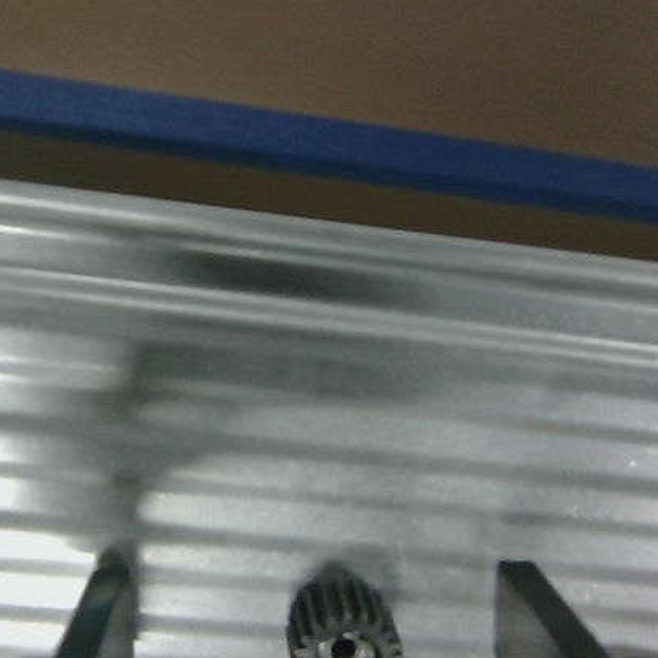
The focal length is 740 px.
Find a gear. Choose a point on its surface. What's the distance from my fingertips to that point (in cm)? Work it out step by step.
Where the fingertips would meet: at (311, 599), depth ≈ 16.0 cm
Gear: at (342, 637), depth ≈ 14.6 cm
Ahead = object depth - fingertip depth = 14.6 - 16.0 = -1.4 cm
Right of the fingertips ≈ 0.5 cm
Down from the fingertips ≈ 0.2 cm
Distance = sqrt(ahead^2 + right^2 + down^2) = sqrt((-1.4)^2 + 0.5^2 + 0.2^2) = 1.5 cm
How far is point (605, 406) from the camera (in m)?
0.144
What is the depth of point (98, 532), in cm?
14.7
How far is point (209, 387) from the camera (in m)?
0.141
